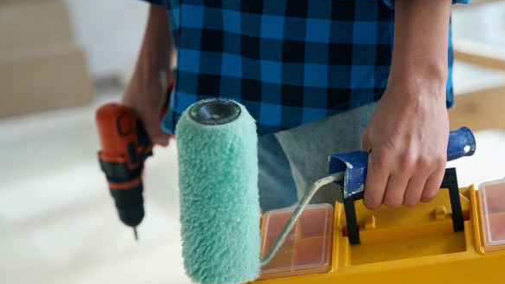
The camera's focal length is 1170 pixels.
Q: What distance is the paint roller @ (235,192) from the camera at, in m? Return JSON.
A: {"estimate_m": 1.13}
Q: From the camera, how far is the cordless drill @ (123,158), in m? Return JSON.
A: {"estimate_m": 1.60}
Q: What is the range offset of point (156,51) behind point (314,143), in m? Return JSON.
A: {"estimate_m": 0.24}
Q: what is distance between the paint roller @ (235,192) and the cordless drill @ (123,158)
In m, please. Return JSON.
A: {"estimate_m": 0.51}
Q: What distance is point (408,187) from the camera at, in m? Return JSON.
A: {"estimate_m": 1.19}
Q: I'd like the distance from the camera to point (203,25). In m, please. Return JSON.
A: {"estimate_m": 1.35}
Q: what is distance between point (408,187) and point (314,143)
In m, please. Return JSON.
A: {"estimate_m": 0.18}
